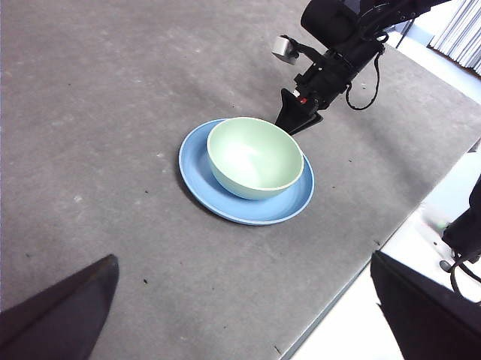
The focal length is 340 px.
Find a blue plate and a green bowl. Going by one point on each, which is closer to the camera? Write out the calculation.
Blue plate: at (278, 209), depth ≈ 47.0 cm
Green bowl: at (256, 159), depth ≈ 52.3 cm
Depths: 47.0 < 52.3
Closer to the camera: blue plate
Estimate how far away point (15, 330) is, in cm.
7.6
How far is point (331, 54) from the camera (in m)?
0.476
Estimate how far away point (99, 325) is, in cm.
11.0
